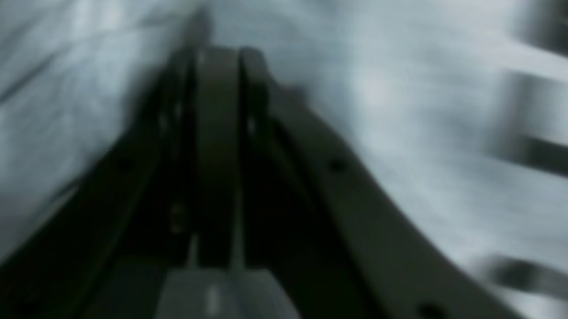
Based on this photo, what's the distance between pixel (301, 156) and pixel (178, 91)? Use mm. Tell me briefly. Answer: The direct distance between pixel (301, 156) and pixel (178, 91) works out to 29 mm.
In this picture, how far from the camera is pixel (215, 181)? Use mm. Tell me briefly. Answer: In camera coordinates, pixel (215, 181) has a depth of 89 mm.
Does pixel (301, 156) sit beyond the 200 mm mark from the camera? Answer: no
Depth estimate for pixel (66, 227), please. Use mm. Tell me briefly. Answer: The camera sees pixel (66, 227) at a depth of 69 mm.
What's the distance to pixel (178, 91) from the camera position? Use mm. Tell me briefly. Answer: From the lens, pixel (178, 91) is about 96 mm away.
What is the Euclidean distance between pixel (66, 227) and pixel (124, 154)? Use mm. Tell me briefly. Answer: Measured point to point, pixel (66, 227) and pixel (124, 154) are 20 mm apart.
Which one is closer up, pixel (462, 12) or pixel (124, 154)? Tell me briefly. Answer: Comparing pixel (462, 12) with pixel (124, 154), the nearer to the camera is pixel (124, 154).
